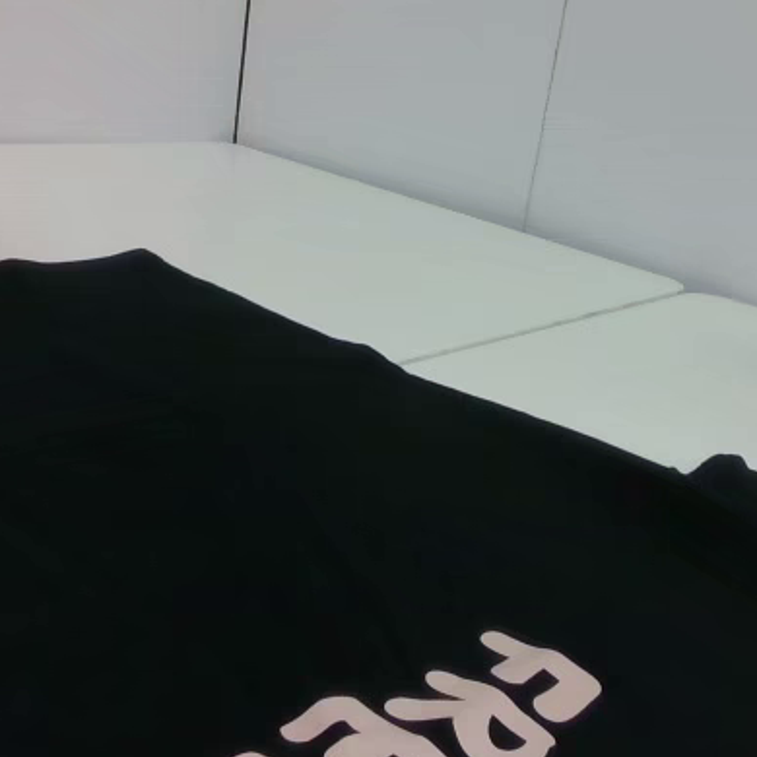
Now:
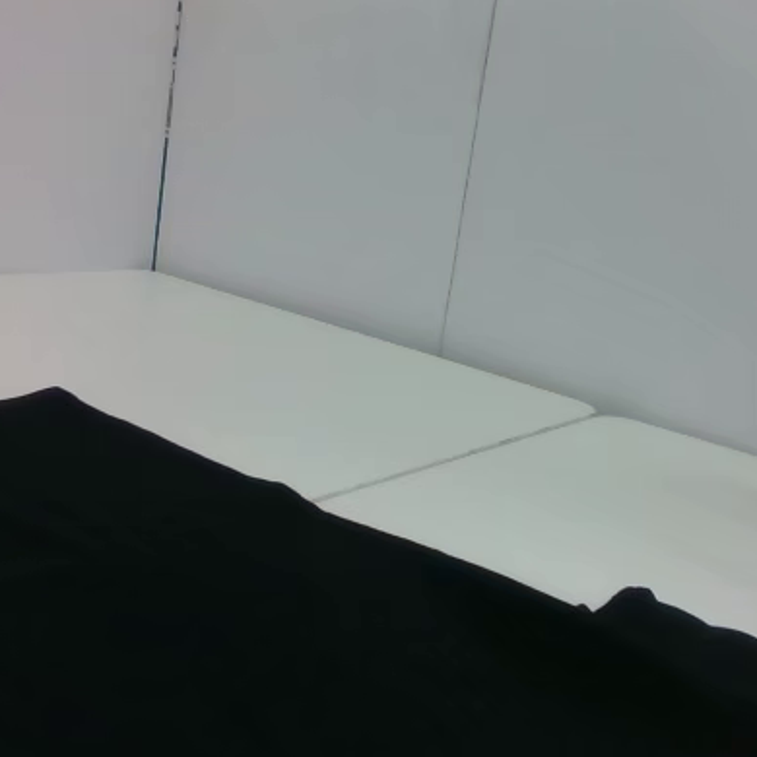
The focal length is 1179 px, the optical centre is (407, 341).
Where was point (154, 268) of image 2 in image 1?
[236, 142]
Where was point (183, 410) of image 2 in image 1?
[267, 276]
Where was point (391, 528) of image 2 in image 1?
[476, 392]
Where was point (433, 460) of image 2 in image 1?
[518, 330]
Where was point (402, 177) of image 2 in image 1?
[489, 45]
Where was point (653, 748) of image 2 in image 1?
[746, 604]
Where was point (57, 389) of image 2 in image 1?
[143, 250]
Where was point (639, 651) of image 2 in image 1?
[732, 511]
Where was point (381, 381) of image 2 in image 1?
[464, 254]
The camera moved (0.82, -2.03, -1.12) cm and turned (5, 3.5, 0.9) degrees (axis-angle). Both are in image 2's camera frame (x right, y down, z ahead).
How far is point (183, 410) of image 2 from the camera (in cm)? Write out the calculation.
Match in image 1: (267, 276)
Lens distortion: small
With the camera's turn undone = (267, 276) rotated by (-5, -3.5, -0.9) degrees = (193, 382)
Shift in y = 382 - 410 = -28 px
Pixels from centre = 382 - 341 = 41 px
Depth = (focal length * move down - pixels from centre * move ahead) / shift = (1179 * (-2.03) - 41 * (-1.12)) / (-28) = (-2393.37 - (-45.92)) / (-28) = -2347.45 / (-28) = 83.8 cm
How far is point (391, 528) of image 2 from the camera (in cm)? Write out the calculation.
Match in image 1: (476, 392)
Lens distortion: small
With the camera's turn undone = (476, 392) rotated by (-5, -3.5, -0.9) degrees = (406, 495)
Shift in y = 495 - 528 = -33 px
Pixels from centre = 495 - 341 = 154 px
Depth = (focal length * move down - pixels from centre * move ahead) / shift = (1179 * (-2.03) - 154 * (-1.12)) / (-33) = (-2393.37 - (-172.48)) / (-33) = -2220.89 / (-33) = 67.3 cm
